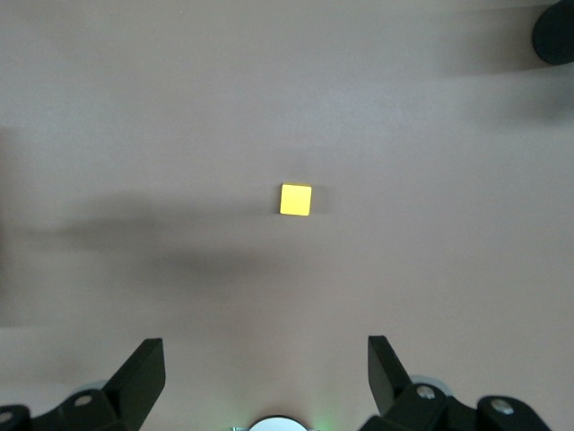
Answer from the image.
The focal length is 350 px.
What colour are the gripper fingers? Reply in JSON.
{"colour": "black"}
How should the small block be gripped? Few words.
By two opposite sides, gently
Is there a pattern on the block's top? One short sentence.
No, the block's top looks plain and unmarked.
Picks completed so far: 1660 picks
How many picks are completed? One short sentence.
1660 picks have been completed so far.
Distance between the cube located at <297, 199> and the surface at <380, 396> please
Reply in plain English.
They're about 46.4 centimetres apart.
